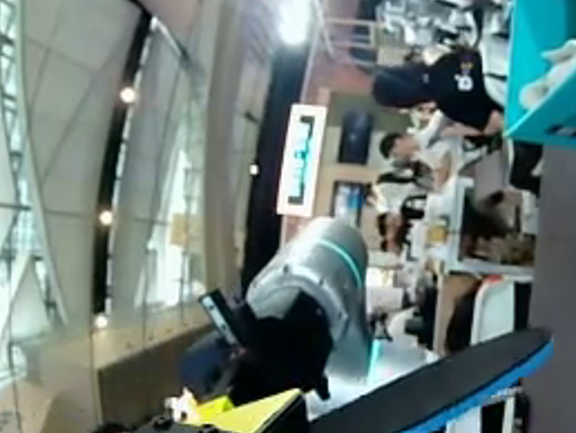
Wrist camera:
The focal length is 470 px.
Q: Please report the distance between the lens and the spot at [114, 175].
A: 584.9 cm
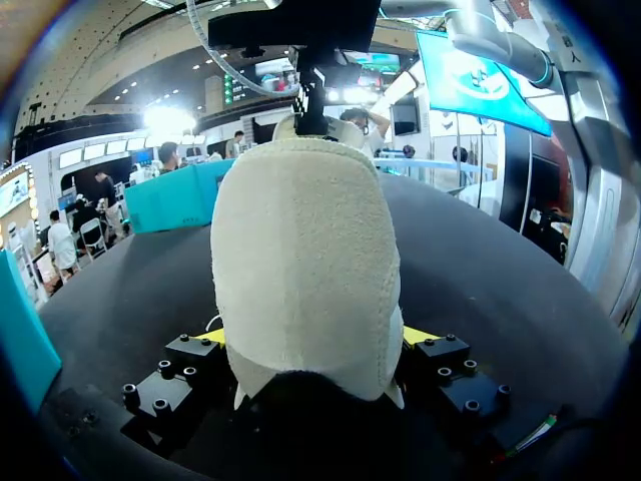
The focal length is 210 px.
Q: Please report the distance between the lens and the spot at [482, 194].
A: 144.1 cm
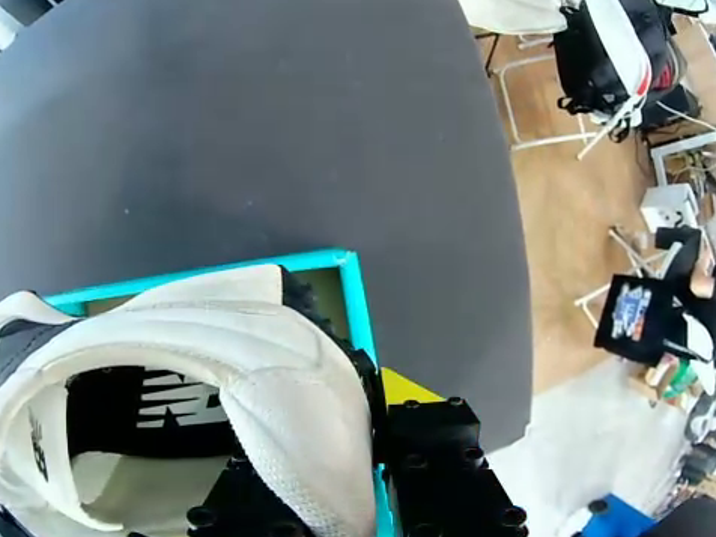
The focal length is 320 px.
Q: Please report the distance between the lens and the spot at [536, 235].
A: 119.1 cm
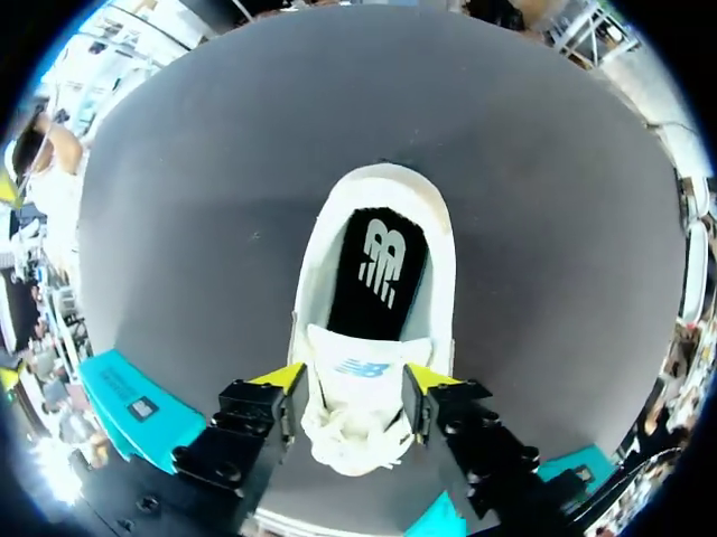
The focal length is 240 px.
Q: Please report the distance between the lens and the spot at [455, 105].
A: 17.3 cm
